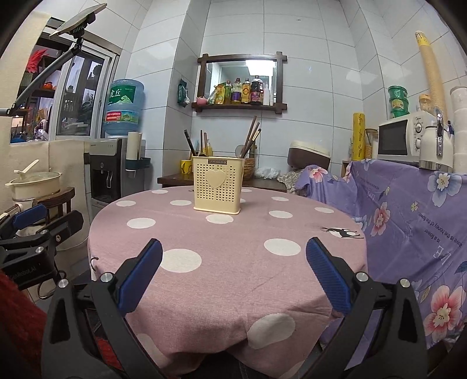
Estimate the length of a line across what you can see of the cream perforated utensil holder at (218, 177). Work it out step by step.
True span ≈ 13.3 cm
Opposite edges: (194, 182), (241, 186)
Span in the image = √((241 - 194)² + (186 - 182)²) = 47 px
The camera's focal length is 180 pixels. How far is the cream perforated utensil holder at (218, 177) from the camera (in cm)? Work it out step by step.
Depth = focal length × true span / span in the image = 180 × 13.3 / 47 = 50.9 cm
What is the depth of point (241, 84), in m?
1.243
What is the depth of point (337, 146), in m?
1.235
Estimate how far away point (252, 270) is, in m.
0.245
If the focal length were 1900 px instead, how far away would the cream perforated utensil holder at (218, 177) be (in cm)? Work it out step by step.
Depth = focal length × true span / span in the image = 1900 × 13.3 / 47 = 537.7 cm
